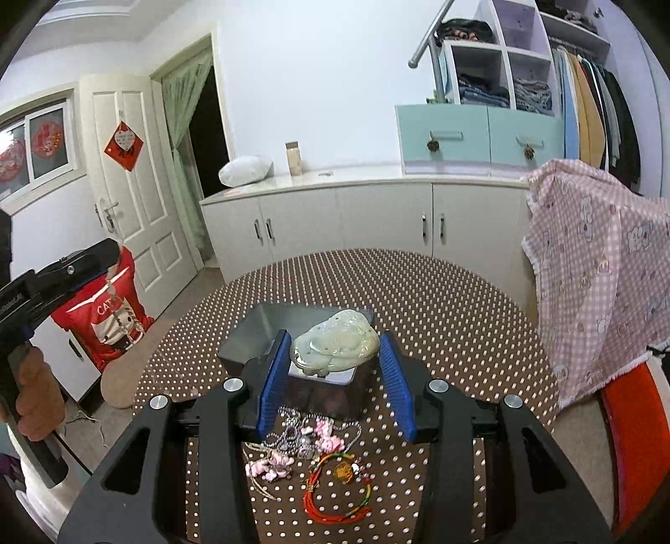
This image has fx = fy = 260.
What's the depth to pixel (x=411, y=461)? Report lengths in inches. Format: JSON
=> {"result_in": 6.7}
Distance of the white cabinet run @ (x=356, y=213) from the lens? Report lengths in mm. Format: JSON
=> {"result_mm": 1008}
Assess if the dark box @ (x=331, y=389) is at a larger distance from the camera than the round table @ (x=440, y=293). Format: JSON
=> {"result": false}
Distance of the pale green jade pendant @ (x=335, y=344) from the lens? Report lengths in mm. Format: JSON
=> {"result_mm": 117}
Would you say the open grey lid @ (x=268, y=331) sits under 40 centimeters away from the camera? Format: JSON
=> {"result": true}
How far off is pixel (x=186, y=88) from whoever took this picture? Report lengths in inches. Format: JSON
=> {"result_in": 56.8}
